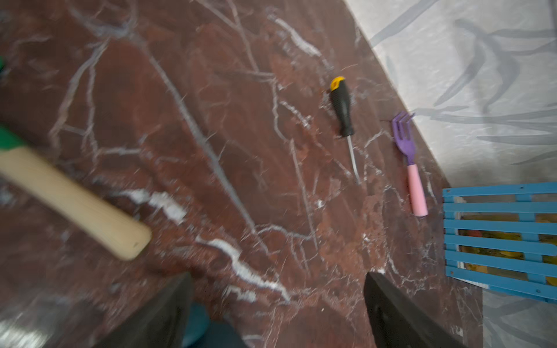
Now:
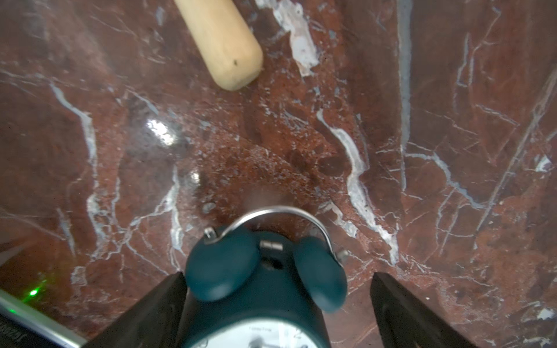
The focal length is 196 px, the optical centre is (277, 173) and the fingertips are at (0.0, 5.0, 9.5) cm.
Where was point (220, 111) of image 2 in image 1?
[125, 271]
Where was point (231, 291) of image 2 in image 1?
out of view
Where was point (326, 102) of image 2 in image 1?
[200, 229]
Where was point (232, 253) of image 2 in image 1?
out of view
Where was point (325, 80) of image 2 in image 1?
[194, 219]
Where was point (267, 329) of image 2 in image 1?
out of view
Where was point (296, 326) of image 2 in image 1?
out of view
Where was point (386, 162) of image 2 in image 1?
[249, 242]
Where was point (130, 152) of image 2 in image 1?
out of view
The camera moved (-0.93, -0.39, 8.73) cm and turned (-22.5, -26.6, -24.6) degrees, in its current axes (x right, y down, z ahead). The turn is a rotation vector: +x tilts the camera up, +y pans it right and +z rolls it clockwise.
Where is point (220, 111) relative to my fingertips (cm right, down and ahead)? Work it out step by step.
Match in image 1: (125, 271)
Lens distortion: small, but non-square pixels can throw off triangulation
Depth ≈ 10.3 cm
Right of the camera ≈ -3.0 cm
Down from the camera ≈ -3.1 cm
Offset = (right, down, depth) - fingertips = (-3.0, -3.1, 10.3) - (0.0, 5.0, 9.5) = (-3.0, -8.1, 0.8) cm
Between the fingers? no
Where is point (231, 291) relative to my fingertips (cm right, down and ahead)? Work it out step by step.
Match in image 1: out of view, so can't triangulate
Depth ≈ 8.5 cm
Right of the camera ≈ -2.0 cm
Down from the camera ≈ 4.8 cm
Offset = (right, down, depth) - fingertips = (-2.0, 4.8, 8.5) - (0.0, 5.0, 9.5) = (-2.0, -0.2, -1.0) cm
Between the fingers? yes
